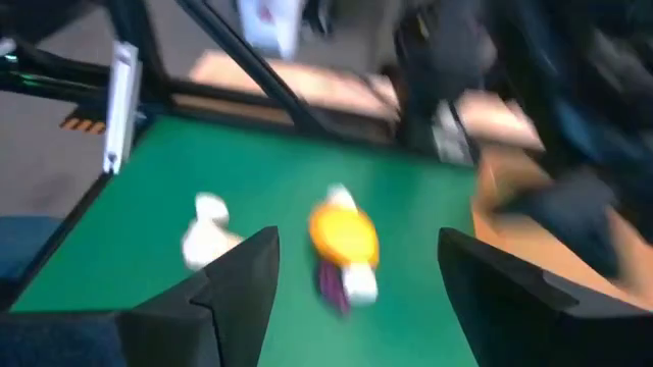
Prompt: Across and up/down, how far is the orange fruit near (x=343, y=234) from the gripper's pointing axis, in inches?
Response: right 0.1 inches, down 3.8 inches

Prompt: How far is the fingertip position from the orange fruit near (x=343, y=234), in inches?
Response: about 8.0 inches

